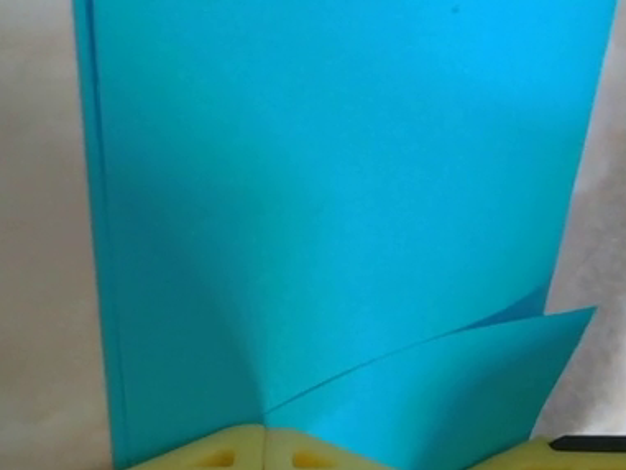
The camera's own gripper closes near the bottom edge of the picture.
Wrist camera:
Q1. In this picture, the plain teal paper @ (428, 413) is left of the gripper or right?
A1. Right

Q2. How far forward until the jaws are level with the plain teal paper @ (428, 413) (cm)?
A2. 2.6 cm

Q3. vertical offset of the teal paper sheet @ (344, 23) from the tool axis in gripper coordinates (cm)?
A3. 5.9 cm up

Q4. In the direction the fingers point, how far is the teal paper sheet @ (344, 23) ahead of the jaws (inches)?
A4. 0.6 in

